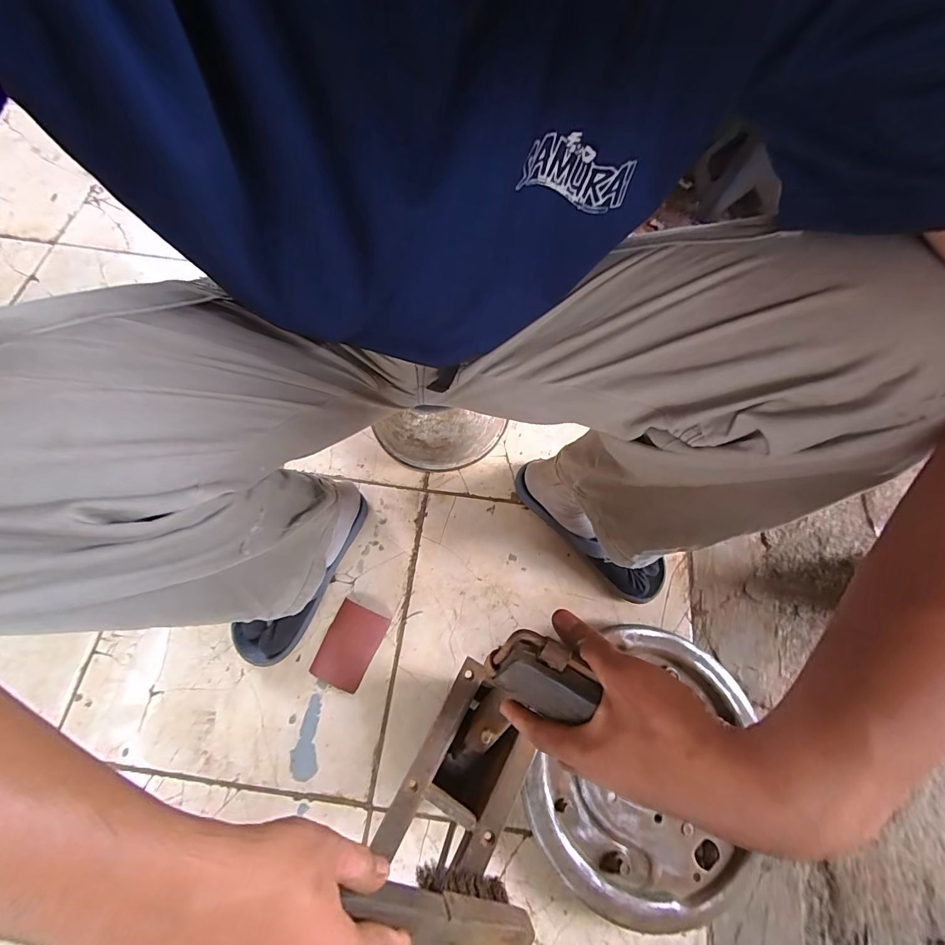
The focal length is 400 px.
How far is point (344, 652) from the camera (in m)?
0.543
